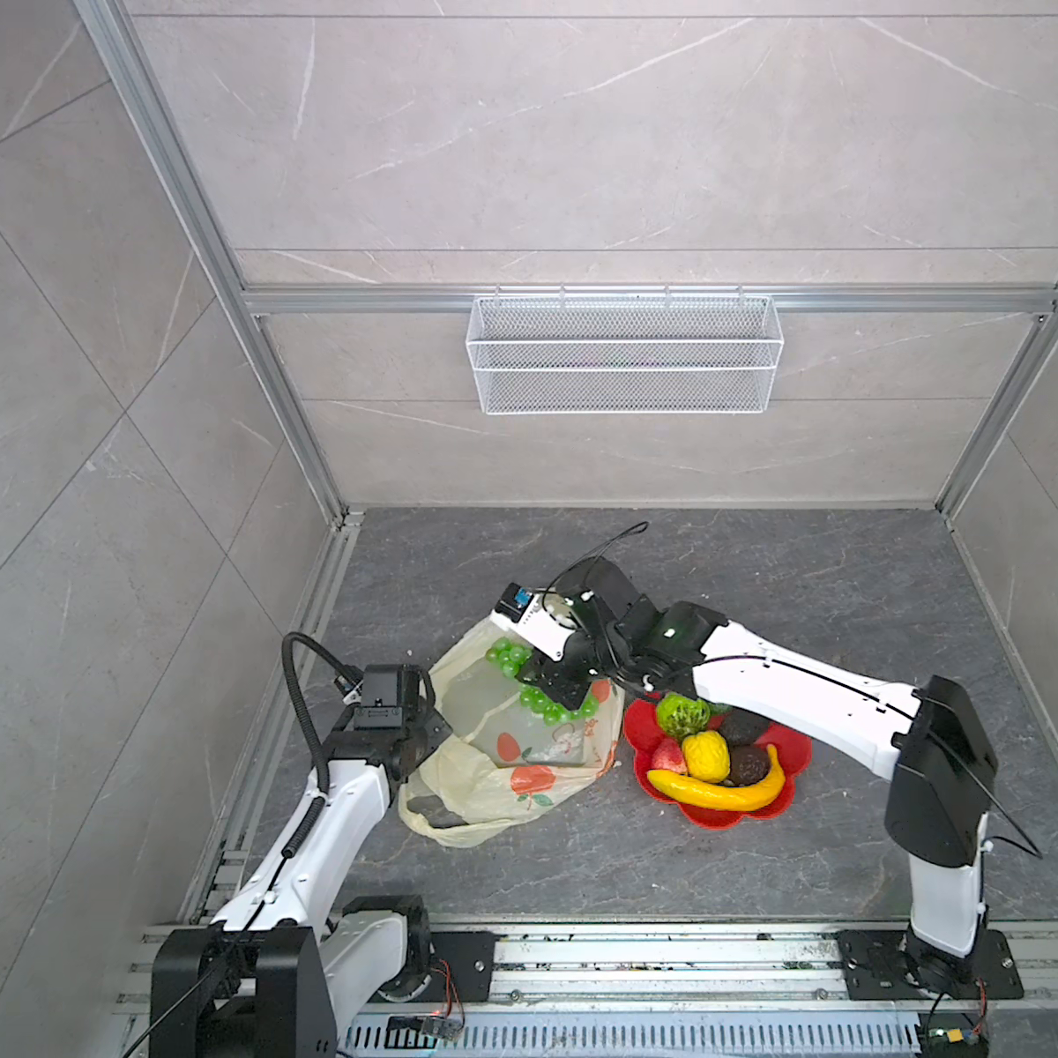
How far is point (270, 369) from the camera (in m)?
1.004
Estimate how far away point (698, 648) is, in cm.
57.7
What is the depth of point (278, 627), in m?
1.079
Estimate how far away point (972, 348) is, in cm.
101.6
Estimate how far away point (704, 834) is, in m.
0.848
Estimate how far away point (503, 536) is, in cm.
118.7
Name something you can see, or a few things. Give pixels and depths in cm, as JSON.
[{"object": "red fake apple", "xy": [667, 756], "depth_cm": 86.3}, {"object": "yellow fake lemon", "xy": [706, 755], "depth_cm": 85.8}, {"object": "yellow fake banana", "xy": [742, 799], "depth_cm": 81.2}, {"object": "dark brown fake fruit", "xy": [748, 764], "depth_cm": 85.2}, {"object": "white wire mesh basket", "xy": [562, 349], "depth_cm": 92.1}]
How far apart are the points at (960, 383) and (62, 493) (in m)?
1.231
